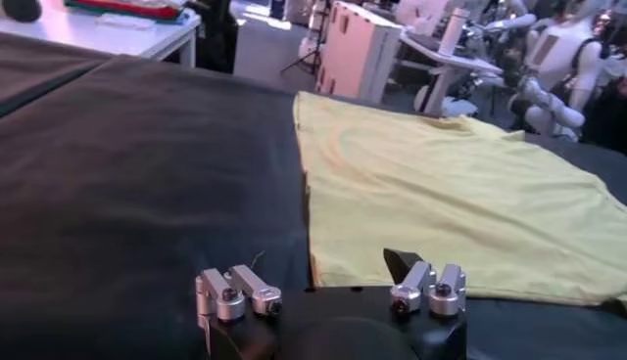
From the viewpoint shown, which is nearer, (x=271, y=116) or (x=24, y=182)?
(x=24, y=182)

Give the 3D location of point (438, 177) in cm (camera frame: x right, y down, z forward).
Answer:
(19.3, -0.5, 49.8)

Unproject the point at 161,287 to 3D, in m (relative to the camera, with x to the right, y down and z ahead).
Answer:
(-0.128, 0.089, 0.268)

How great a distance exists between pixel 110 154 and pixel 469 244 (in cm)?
46.9

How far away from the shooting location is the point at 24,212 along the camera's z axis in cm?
31.6

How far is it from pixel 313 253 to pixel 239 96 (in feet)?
1.498

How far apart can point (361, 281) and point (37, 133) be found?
48.1 centimetres

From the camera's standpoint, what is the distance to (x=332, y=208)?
1.289ft

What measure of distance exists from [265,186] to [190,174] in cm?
9.7

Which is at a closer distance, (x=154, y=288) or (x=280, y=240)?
(x=154, y=288)

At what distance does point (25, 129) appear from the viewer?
0.447m

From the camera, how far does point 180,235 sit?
12.67 inches

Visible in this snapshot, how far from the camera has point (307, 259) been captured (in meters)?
0.320

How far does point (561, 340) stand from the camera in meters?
0.280

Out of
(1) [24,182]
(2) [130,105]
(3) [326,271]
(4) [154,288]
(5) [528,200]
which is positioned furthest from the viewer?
(2) [130,105]

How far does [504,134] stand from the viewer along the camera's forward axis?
70.3 cm

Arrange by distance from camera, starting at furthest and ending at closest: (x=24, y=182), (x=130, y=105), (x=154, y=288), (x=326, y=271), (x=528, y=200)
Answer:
(x=130, y=105) > (x=528, y=200) > (x=24, y=182) > (x=326, y=271) > (x=154, y=288)

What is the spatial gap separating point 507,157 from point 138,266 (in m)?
0.621

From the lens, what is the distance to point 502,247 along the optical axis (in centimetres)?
36.9

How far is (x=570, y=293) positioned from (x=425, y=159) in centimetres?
27.7

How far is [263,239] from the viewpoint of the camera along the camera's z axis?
1.100ft

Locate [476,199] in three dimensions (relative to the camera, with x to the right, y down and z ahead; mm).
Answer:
(231, 26, 456)

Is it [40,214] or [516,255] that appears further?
[516,255]
